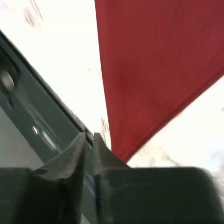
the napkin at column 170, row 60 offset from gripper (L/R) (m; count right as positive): 0.075
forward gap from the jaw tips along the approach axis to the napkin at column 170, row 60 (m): 0.065
